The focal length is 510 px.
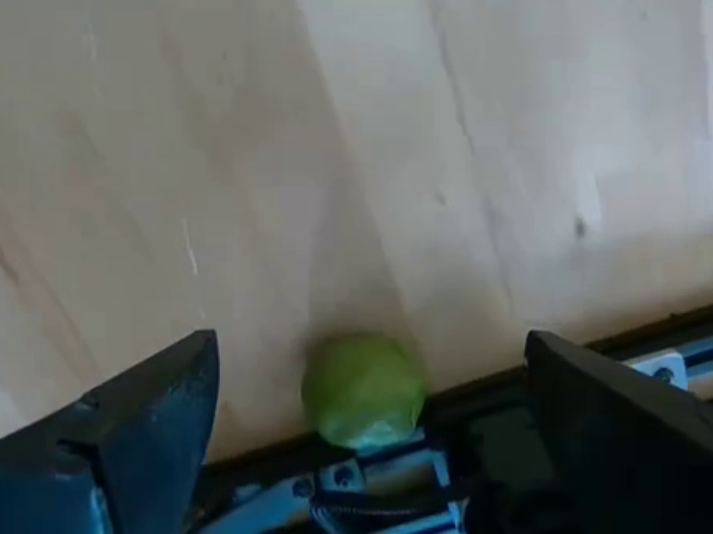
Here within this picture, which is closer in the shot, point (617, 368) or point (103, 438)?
point (103, 438)

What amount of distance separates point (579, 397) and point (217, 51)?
16.5cm

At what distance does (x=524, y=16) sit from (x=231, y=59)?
107 mm

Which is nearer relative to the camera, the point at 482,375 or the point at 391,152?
the point at 391,152

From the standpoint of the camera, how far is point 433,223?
211 millimetres

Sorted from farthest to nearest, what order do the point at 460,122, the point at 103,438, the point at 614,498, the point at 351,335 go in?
the point at 351,335 > the point at 460,122 > the point at 614,498 > the point at 103,438

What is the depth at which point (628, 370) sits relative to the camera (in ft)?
0.28

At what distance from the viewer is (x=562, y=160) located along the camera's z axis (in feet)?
0.67

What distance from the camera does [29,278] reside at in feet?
0.70

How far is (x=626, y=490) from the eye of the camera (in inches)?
3.21

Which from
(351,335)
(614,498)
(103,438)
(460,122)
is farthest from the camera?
(351,335)

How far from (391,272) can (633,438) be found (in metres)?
0.14

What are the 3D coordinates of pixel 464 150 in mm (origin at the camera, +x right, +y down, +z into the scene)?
(42, -45, 201)

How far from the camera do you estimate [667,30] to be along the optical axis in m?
0.19

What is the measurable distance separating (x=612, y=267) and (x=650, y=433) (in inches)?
6.34

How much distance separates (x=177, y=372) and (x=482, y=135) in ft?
0.52

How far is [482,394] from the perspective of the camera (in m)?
0.23

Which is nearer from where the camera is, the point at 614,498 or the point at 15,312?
the point at 614,498

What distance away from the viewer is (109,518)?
6.0cm

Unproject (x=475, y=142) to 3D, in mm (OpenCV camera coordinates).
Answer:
(46, -48, 201)

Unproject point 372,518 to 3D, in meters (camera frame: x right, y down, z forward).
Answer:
(0.007, 0.111, 0.224)

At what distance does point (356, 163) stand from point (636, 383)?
5.55 inches

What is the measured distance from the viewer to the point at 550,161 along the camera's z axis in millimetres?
204
